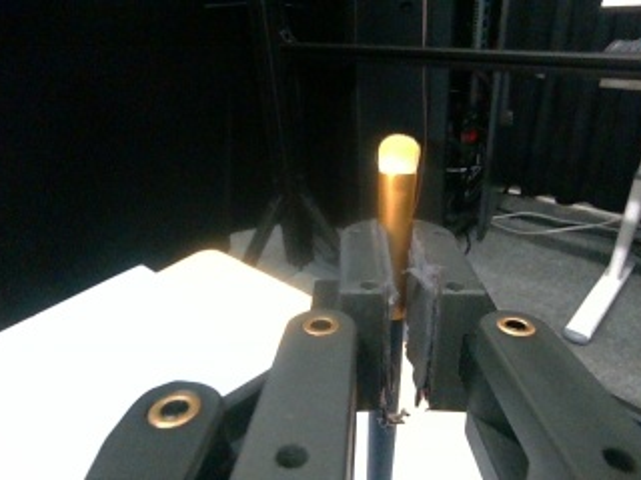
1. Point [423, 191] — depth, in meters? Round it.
Looks like 1.57 m.
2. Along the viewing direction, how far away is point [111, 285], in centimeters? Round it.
53 cm, roughly.
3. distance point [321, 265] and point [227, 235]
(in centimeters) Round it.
Roughly 37 cm in a straight line.
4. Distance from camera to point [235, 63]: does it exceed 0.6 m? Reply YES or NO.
YES
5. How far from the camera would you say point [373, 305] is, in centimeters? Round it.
Approximately 8 cm.
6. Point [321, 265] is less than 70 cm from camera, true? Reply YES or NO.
NO
